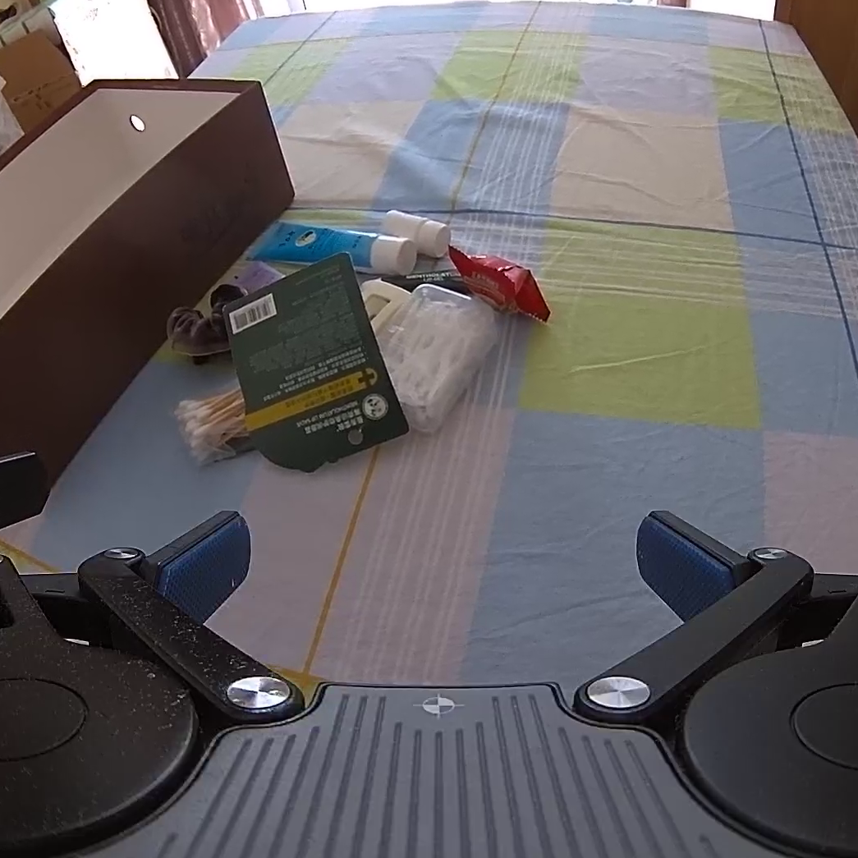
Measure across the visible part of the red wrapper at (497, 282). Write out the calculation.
Actual span ~ 6.0 cm
Endpoints: (454, 268), (544, 298)
Span in pixels = sqrt((544 - 454)**2 + (298 - 268)**2) = 95 px
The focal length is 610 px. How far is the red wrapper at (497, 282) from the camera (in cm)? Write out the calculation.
Depth = focal length * actual span / span in pixels = 610 * 6.0 / 95 = 38.5 cm
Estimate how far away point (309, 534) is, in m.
0.33
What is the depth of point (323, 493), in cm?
34.0
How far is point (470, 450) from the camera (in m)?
0.34
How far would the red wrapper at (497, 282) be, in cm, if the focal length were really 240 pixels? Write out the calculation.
Depth = focal length * actual span / span in pixels = 240 * 6.0 / 95 = 15.2 cm
